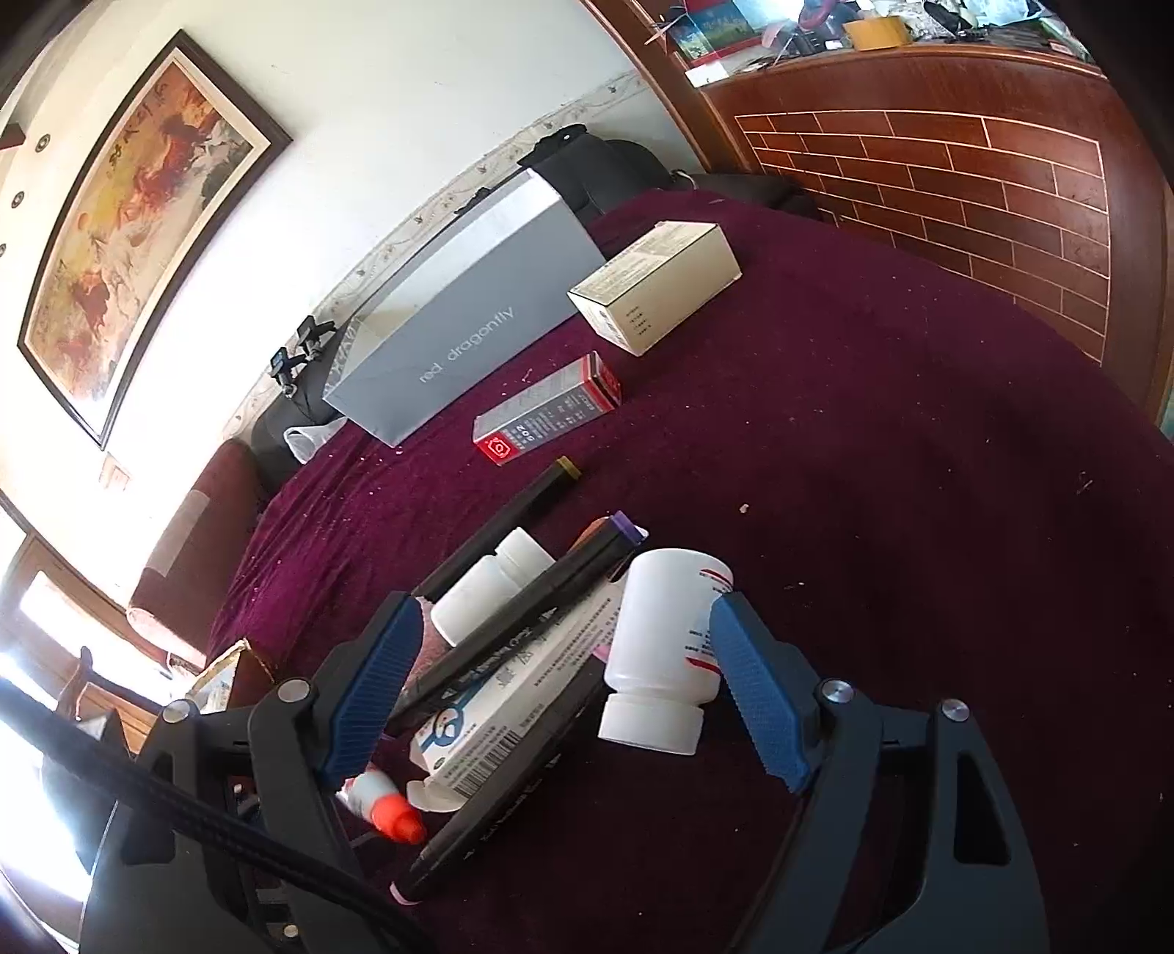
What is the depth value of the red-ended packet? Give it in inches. approximately 10.8 inches
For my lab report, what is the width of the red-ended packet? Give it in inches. approximately 1.4 inches
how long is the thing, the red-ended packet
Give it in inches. approximately 3.9 inches
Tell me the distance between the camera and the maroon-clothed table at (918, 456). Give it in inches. approximately 5.1 inches
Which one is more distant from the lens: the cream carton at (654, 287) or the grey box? the grey box
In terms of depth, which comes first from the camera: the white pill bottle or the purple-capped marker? the white pill bottle
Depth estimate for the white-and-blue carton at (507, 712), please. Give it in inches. approximately 6.1 inches
